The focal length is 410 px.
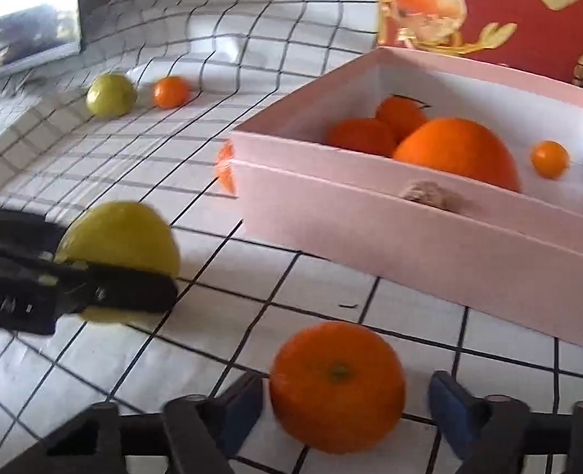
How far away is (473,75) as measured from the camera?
0.958ft

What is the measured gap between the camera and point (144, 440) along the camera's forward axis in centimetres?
8.0

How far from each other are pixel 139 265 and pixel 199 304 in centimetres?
4.6

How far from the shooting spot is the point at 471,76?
11.57 inches

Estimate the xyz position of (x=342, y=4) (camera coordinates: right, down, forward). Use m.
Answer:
(0.052, -0.279, 0.433)

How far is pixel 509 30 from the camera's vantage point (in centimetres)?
27.0

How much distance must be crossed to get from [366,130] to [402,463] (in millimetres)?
206

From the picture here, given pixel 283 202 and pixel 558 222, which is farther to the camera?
pixel 283 202

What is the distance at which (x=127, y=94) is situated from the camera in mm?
451

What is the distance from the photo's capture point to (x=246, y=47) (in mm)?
445

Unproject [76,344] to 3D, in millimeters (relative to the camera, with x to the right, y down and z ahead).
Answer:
(-122, 56, 203)

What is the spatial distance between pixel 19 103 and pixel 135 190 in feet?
1.231

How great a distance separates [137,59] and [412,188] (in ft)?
1.665

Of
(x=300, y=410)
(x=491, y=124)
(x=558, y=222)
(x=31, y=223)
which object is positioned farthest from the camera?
(x=491, y=124)

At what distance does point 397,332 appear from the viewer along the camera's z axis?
18.4cm

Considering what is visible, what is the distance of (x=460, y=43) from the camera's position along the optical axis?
0.303m

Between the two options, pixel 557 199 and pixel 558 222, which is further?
pixel 557 199

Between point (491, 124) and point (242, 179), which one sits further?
point (491, 124)

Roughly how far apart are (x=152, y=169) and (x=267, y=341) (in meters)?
0.218

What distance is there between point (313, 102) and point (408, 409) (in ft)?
0.646

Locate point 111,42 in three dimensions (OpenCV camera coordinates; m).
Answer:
(-0.284, -0.304, 0.546)

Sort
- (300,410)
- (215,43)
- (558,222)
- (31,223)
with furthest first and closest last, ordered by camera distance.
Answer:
(215,43), (31,223), (558,222), (300,410)

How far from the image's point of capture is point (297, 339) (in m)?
0.130
